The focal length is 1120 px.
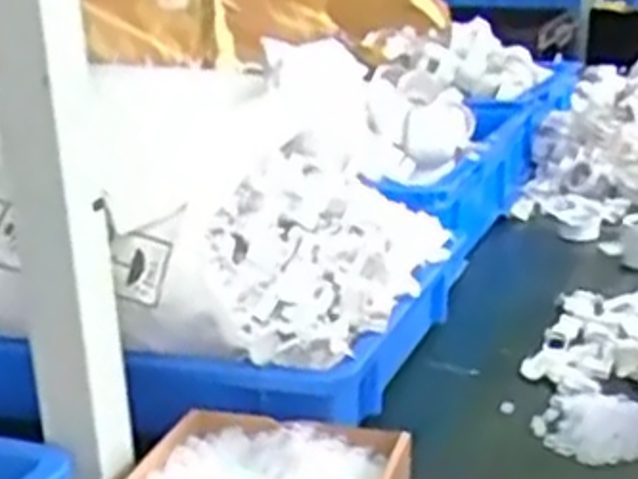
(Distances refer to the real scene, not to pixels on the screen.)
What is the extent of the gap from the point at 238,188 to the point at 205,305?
0.141m

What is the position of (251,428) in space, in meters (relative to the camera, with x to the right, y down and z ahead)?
(-0.049, 0.140, 0.827)

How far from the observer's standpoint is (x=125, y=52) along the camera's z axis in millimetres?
1377

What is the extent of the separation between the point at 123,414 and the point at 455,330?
17.99 inches

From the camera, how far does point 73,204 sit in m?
0.709

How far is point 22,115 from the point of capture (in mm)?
694

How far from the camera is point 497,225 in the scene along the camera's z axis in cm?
152.4

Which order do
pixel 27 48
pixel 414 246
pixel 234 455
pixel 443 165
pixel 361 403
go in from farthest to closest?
1. pixel 443 165
2. pixel 414 246
3. pixel 361 403
4. pixel 234 455
5. pixel 27 48

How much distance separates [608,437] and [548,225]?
682 mm

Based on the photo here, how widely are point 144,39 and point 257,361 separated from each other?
2.157 ft

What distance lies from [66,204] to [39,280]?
6.8 centimetres

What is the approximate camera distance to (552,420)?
925 mm

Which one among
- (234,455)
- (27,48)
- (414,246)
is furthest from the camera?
(414,246)

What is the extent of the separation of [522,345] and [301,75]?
1.195ft

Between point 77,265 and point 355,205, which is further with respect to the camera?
point 355,205

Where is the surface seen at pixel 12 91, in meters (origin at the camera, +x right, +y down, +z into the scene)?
(-0.180, -0.087, 0.695)

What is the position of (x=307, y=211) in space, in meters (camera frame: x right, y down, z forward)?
(-0.009, -0.023, 0.957)

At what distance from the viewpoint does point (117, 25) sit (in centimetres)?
140.1

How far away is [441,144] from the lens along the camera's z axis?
4.255 ft

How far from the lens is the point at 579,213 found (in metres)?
1.556

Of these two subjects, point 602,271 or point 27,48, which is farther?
point 602,271

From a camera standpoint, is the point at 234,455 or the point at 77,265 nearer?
the point at 77,265

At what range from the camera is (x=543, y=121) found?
1753 millimetres
